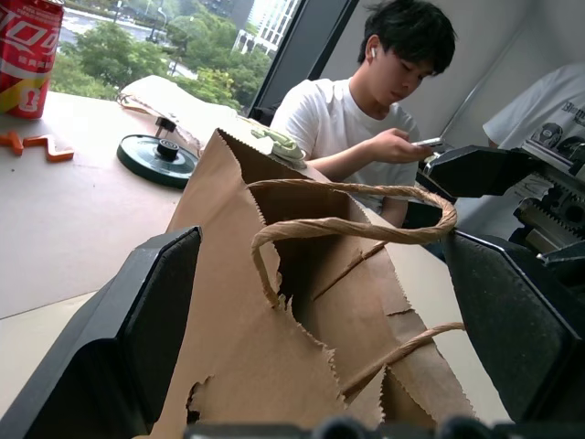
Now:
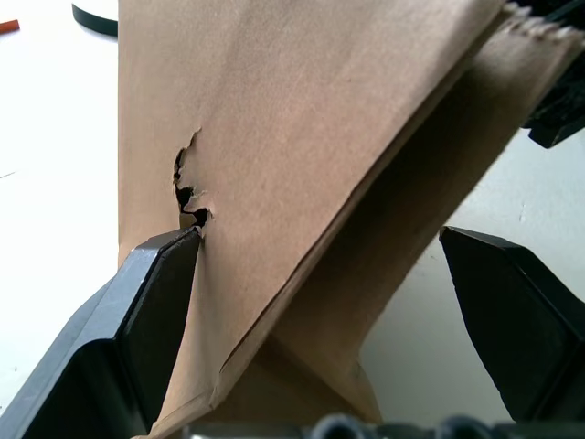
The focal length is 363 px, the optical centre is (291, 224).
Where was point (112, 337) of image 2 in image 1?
on the gripper
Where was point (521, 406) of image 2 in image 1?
on the gripper
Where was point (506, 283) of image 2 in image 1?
on the gripper
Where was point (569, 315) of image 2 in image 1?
on the gripper
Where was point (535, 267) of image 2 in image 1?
on the gripper
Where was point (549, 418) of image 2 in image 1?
on the gripper
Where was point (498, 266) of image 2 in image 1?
on the gripper
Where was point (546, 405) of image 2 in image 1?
on the gripper
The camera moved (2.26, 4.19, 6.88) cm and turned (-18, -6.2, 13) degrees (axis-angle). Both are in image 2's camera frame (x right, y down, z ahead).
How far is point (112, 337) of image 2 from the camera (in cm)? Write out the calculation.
Match in image 1: it moves with the camera, so can't triangulate
Estimated depth ≈ 5.8 cm
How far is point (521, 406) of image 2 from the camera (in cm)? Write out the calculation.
Match in image 1: it moves with the camera, so can't triangulate
Estimated depth ≈ 7.1 cm
